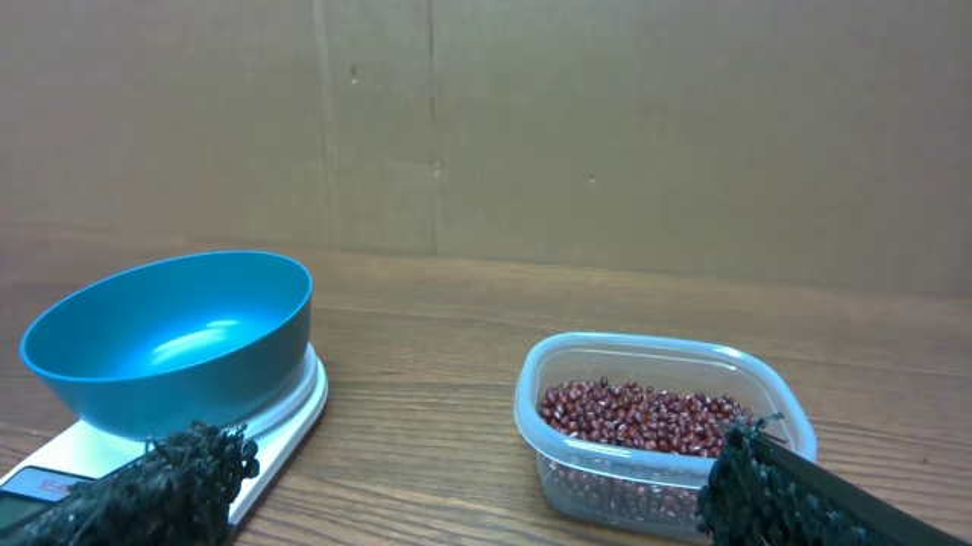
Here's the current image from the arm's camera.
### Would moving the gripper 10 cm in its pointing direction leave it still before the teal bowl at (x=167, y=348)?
Yes.

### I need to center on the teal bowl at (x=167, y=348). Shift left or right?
Left.

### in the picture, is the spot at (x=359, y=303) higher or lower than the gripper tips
Higher.

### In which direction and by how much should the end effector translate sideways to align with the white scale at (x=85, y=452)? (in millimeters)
Left by 254 mm.

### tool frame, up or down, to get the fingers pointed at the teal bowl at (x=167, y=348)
Down.

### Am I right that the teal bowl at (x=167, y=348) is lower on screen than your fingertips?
No.

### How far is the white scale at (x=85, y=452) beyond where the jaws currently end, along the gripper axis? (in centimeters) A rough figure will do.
16 cm.

